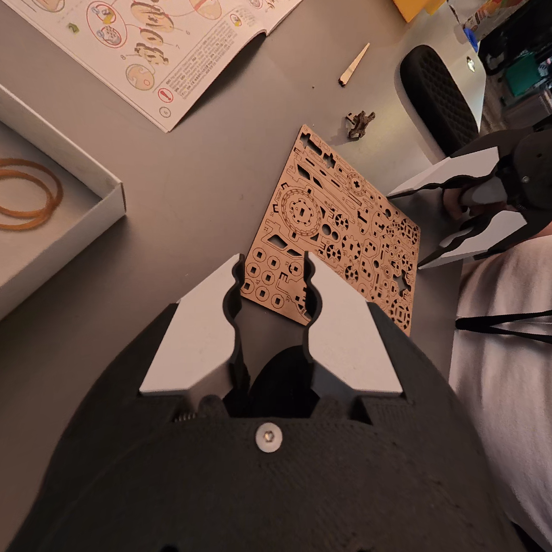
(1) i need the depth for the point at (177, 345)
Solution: 7.6 centimeters
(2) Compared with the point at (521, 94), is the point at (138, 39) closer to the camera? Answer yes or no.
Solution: Yes
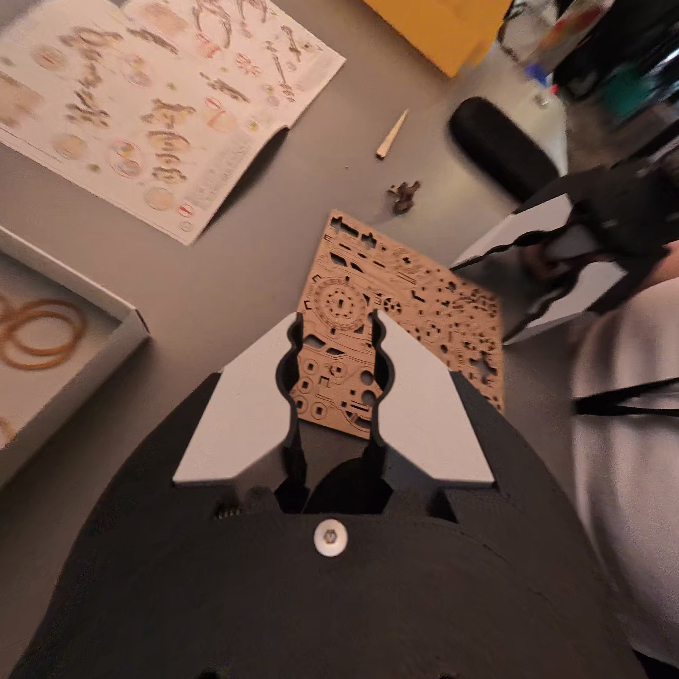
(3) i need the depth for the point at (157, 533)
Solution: 5.4 centimeters
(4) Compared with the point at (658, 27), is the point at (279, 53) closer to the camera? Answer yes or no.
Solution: Yes
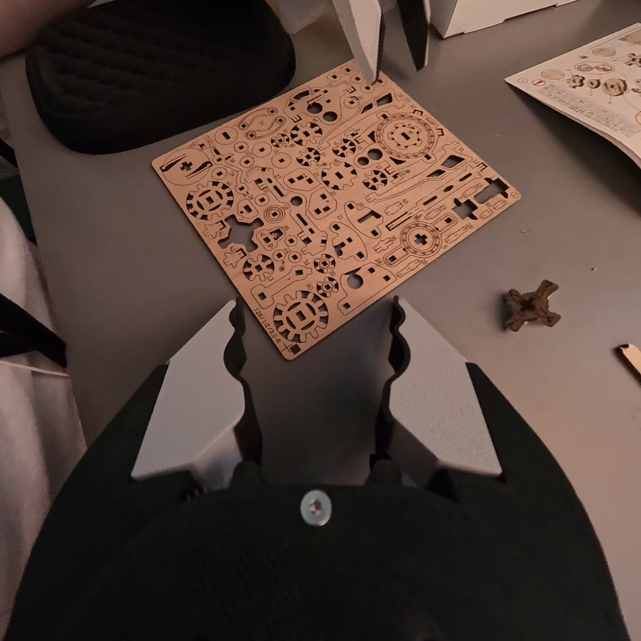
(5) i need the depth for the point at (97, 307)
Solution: 15.3 centimeters
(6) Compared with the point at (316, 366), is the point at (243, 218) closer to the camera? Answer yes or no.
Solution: No
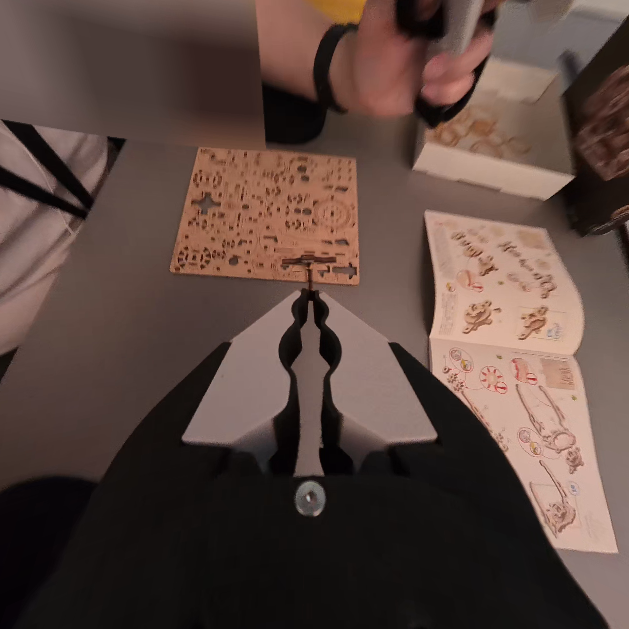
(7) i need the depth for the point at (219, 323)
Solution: 23.7 centimeters
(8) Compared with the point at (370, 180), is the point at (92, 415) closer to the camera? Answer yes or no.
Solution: Yes
